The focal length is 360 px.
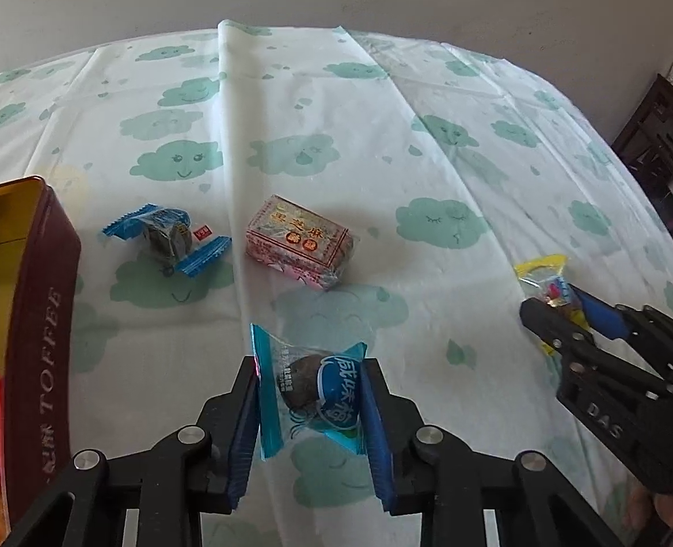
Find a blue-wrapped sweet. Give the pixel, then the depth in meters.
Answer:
(167,239), 0.160 meters

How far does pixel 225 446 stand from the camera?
7.0 centimetres

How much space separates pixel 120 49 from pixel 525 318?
50.5 cm

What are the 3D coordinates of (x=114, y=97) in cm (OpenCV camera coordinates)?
(-20.4, -16.8, 25.5)

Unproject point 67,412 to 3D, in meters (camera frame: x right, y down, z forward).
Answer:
(-0.125, 0.066, 0.122)

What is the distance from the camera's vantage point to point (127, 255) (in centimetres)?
17.4

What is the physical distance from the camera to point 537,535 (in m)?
0.043

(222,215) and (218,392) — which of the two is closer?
(218,392)

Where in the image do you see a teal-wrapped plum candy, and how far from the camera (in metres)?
(314,394), 0.099 metres

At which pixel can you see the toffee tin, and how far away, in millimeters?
(46,302), 122 millimeters

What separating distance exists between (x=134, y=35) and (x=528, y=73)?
3.482 feet

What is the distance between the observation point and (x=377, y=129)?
10.92 inches

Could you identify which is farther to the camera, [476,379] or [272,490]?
[476,379]

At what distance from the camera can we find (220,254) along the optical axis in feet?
0.599

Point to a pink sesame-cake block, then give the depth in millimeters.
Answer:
(300, 242), 170 millimeters

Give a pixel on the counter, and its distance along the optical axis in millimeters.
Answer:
(372,129), 276 millimeters

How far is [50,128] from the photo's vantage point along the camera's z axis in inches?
8.69

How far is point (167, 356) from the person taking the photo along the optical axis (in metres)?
0.150

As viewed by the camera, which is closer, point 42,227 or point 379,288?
point 42,227

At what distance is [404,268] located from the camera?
8.00 inches

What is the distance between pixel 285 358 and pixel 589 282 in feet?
0.838

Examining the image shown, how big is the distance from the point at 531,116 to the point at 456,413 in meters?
0.401
